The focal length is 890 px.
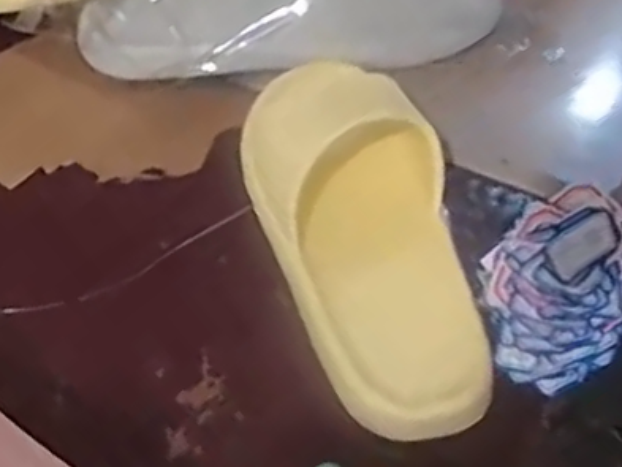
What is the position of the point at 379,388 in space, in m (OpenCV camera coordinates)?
(0.032, 0.074, 0.422)

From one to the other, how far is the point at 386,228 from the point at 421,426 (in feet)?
0.35

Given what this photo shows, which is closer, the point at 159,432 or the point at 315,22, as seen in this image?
the point at 159,432

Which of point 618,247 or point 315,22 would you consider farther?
point 315,22

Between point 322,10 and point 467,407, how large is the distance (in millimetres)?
272

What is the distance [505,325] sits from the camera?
16.91 inches

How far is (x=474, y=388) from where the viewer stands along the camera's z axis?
1.415 ft

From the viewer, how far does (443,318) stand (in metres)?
0.45

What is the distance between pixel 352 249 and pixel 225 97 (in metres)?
0.16

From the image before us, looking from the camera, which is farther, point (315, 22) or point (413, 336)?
point (315, 22)

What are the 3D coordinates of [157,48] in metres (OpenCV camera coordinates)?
(-0.097, -0.117, 0.560)

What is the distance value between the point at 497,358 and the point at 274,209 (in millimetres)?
142

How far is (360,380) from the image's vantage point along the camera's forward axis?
42.4 centimetres

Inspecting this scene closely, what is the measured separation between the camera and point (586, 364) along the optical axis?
439 millimetres

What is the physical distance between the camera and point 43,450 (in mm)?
393

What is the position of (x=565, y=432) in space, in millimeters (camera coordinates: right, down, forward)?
(346, 272, 1228)

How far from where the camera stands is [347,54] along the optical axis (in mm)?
574

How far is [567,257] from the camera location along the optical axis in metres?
0.43

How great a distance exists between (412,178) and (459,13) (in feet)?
0.60

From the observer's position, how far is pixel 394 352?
17.19 inches

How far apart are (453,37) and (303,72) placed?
4.83 inches
